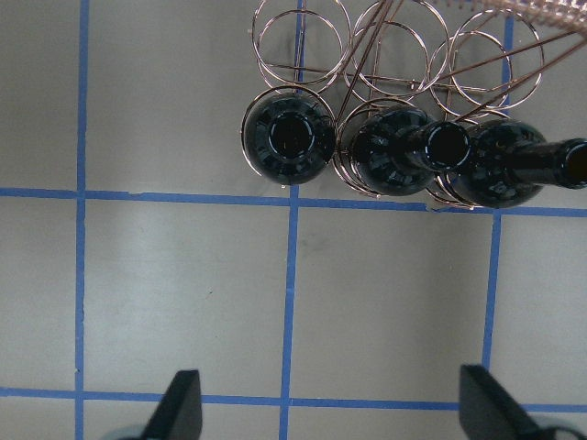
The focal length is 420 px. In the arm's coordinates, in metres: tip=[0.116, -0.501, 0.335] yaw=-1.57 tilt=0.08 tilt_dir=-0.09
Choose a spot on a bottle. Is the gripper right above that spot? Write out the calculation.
Bottle: pixel (512, 160)
Where the gripper would land: (305, 264)
Offset right in the image ≈ 0.141 m
Offset up in the image ≈ 0.095 m
Image right, in the arm's axes = (cos(yaw), sin(yaw)) = (cos(-1.57), sin(-1.57)) = (0.001, -1.000)
Image up, in the arm's axes = (-sin(yaw), cos(yaw)) = (1.000, 0.001)
Move = offset right × image right + offset up × image up = 0.141 × (0.001, -1.000) + 0.095 × (1.000, 0.001) = (0.095, -0.141) m
Goal = tip + move = (0.116, -0.501) + (0.095, -0.141) = (0.211, -0.642) m
Distance to move = √(0.095² + (-0.141)²) = 0.170 m
Lined up (within 0.02 m)? 0.170 ≥ 0.02, so no
